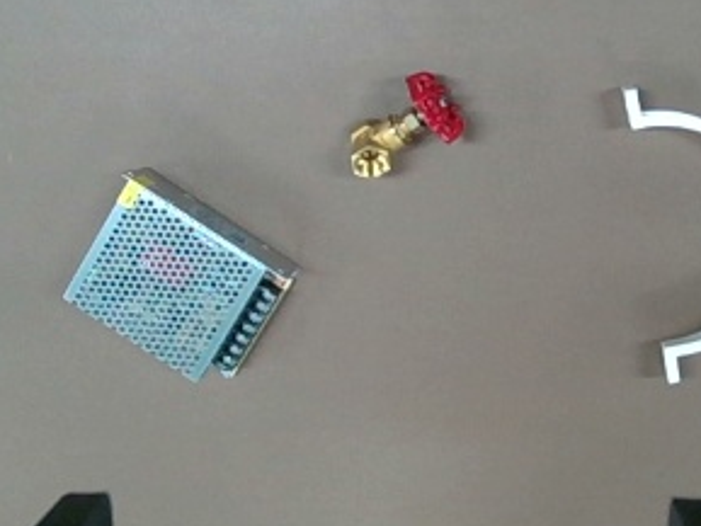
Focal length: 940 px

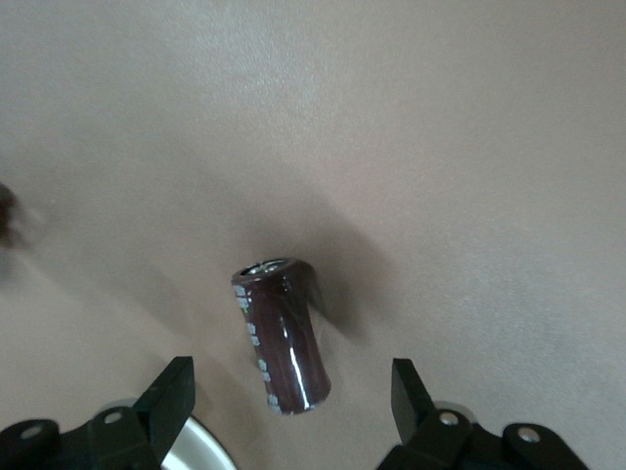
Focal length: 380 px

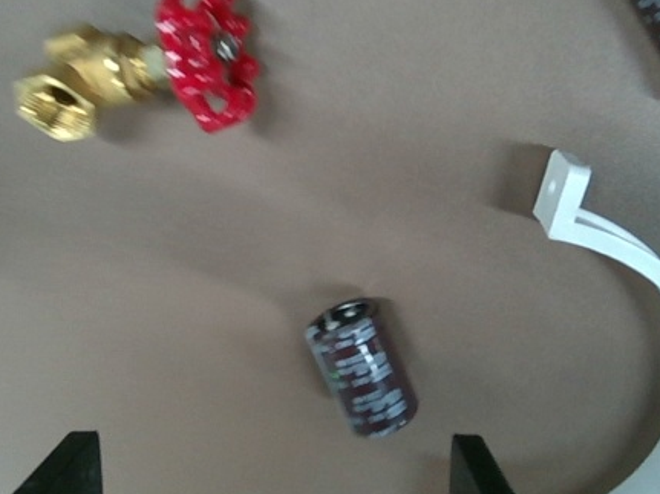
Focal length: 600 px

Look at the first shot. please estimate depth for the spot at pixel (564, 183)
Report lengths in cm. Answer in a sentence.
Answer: It's 62.0 centimeters away.
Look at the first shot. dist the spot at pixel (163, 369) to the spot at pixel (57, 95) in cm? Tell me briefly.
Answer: Around 20.9 centimeters, point to point.
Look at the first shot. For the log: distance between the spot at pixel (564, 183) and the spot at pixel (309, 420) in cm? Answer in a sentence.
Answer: My estimate is 25.1 centimeters.
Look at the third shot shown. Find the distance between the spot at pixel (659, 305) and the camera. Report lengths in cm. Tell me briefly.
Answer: 23.1 centimeters or so.
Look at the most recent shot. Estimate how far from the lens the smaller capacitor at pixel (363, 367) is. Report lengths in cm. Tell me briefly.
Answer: 22.3 centimeters or so.
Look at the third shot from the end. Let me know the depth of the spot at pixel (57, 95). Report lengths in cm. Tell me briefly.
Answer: Depth: 67.5 centimeters.
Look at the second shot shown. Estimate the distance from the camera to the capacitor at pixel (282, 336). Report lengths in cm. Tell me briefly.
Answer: 15.4 centimeters from the camera.
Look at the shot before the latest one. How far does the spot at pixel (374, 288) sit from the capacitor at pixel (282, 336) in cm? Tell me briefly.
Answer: Around 4.9 centimeters, point to point.
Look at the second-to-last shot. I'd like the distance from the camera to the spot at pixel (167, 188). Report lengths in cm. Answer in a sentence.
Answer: The spot at pixel (167, 188) sits about 17.4 centimeters away.
